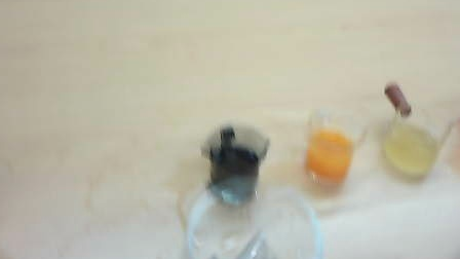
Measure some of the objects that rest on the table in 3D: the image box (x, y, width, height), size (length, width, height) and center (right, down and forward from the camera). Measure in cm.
- dark glass cup: [202, 125, 67, 81], [6.0, 5.7, 5.2], [0.4, 3.8, 48.2] cm
- cup of orange liquid: [305, 111, 60, 74], [11.4, 6.5, 4.4], [11.7, 0.8, 52.7] cm
- cup of yellow liquid: [383, 84, 66, 95], [11.2, 8.2, 3.8], [21.5, 0.0, 54.7] cm

